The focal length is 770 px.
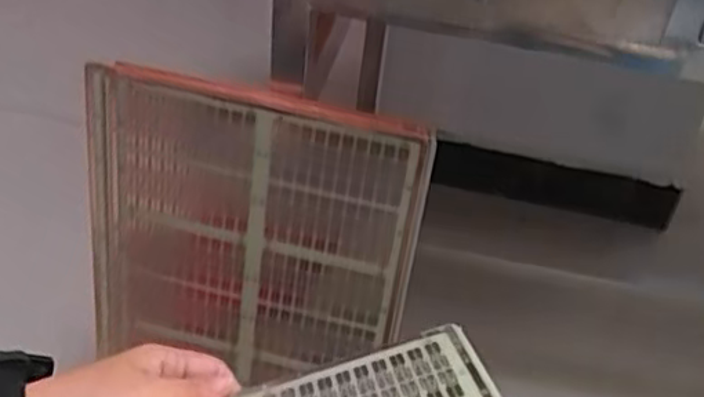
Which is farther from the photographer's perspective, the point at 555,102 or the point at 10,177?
the point at 10,177

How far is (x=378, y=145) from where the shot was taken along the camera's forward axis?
0.616 meters

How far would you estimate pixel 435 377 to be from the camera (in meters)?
0.449

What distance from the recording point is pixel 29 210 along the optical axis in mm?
1762

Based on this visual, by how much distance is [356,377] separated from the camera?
0.466 m

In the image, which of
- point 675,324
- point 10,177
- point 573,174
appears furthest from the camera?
point 10,177

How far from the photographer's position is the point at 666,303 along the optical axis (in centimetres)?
104.1

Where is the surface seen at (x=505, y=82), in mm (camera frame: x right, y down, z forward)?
(226, -171, 1130)

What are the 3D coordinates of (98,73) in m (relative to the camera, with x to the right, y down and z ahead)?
(-0.209, -0.103, 0.644)

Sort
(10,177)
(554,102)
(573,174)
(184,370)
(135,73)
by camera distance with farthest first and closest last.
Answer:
1. (10,177)
2. (573,174)
3. (554,102)
4. (135,73)
5. (184,370)

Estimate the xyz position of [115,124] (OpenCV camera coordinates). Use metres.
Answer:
(-0.201, -0.063, 0.660)

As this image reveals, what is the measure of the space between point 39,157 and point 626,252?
130.3 centimetres

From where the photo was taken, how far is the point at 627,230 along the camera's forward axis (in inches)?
50.18

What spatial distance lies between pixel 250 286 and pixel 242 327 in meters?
0.051

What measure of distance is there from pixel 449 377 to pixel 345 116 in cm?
24.7

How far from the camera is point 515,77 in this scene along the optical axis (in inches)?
43.62

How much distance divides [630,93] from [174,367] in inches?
34.36

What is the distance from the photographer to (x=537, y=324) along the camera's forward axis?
1069 mm

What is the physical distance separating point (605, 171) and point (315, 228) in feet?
2.693

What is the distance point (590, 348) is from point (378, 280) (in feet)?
1.670

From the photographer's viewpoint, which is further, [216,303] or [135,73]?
[216,303]

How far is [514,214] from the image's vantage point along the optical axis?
1325 millimetres

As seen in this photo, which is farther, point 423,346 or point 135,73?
point 135,73
